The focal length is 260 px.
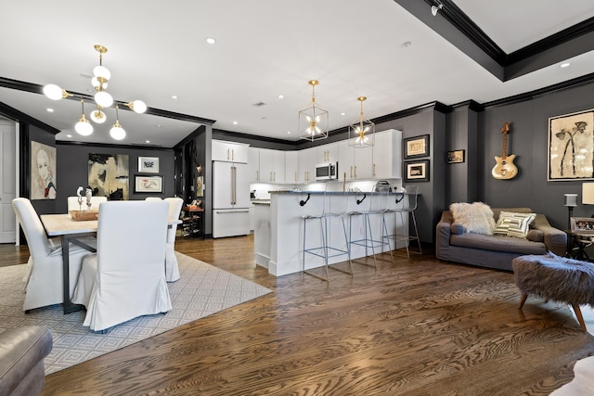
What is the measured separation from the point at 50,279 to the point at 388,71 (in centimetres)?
430

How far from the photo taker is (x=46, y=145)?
610 cm

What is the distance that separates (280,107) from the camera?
493cm

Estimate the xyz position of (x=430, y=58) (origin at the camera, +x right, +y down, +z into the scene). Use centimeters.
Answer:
(160, -168, 319)

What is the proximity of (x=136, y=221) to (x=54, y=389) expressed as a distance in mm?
1031

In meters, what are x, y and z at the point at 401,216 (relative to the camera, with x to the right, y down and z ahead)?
(1.95, 0.35, 4.93)

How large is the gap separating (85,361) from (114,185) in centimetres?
832

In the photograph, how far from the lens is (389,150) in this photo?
5.21 metres

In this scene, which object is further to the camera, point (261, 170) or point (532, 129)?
point (261, 170)

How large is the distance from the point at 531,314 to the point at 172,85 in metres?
5.05

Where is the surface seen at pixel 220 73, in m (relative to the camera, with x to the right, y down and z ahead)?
(-1.04, -1.69, 3.60)

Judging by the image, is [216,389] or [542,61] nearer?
[216,389]

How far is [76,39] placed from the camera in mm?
2793

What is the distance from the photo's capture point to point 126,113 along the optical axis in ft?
17.0

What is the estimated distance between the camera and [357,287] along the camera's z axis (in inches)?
114

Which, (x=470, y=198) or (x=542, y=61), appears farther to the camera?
(x=470, y=198)

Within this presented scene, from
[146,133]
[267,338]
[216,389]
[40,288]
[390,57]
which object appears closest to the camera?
[216,389]

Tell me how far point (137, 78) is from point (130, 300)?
125 inches

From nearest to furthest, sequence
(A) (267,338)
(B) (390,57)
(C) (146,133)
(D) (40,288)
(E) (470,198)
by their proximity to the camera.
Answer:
1. (A) (267,338)
2. (D) (40,288)
3. (B) (390,57)
4. (E) (470,198)
5. (C) (146,133)

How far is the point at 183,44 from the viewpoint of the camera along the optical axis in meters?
2.91

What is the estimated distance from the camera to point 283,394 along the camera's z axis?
1.34m

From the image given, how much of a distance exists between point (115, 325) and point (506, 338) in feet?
9.33

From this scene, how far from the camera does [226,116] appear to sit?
18.2 feet
